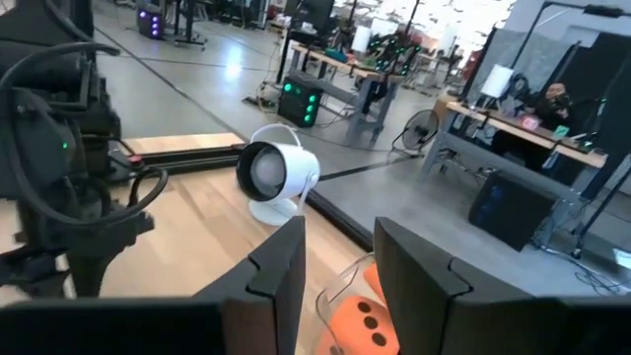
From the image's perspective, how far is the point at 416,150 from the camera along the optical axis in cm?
398.4

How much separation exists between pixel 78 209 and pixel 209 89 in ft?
13.325

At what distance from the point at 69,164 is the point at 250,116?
11.010 ft

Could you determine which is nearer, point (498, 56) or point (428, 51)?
point (498, 56)

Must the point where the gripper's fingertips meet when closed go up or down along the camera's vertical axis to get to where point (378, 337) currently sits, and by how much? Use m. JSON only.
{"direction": "down", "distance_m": 0.165}

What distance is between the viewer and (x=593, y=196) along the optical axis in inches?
112.20

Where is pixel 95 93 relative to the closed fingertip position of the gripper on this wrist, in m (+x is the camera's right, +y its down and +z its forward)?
(-0.195, -0.088, 0.159)

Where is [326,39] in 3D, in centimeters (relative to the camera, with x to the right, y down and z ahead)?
(14.7, -155.3, 366.1)

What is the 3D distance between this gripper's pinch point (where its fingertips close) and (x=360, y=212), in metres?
2.383

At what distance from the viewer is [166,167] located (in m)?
0.675

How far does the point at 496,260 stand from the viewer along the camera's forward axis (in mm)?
2346

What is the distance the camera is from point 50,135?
23.6 cm

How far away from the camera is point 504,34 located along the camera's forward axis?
11.362 feet

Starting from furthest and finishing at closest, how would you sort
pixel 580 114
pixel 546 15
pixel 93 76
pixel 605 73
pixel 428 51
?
pixel 428 51 → pixel 546 15 → pixel 605 73 → pixel 580 114 → pixel 93 76

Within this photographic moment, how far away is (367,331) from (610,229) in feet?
13.342

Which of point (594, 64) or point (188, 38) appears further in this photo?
point (188, 38)

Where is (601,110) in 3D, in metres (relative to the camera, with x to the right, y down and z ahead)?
(2.367, -0.532, 2.615)

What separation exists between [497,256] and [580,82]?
210.2 centimetres

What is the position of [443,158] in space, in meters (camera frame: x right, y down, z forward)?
(1.379, -0.187, 3.418)

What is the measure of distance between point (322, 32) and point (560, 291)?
10.962 ft

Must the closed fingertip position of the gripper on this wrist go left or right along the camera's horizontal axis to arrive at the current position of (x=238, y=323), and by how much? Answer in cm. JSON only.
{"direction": "left", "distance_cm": 1.9}

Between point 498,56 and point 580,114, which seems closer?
point 580,114

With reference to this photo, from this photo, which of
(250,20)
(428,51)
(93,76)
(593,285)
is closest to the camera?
(93,76)

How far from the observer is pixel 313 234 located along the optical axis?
2.095 ft

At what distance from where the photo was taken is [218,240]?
1.808 ft

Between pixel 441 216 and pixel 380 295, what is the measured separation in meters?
2.579

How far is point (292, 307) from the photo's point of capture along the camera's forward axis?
0.074 m
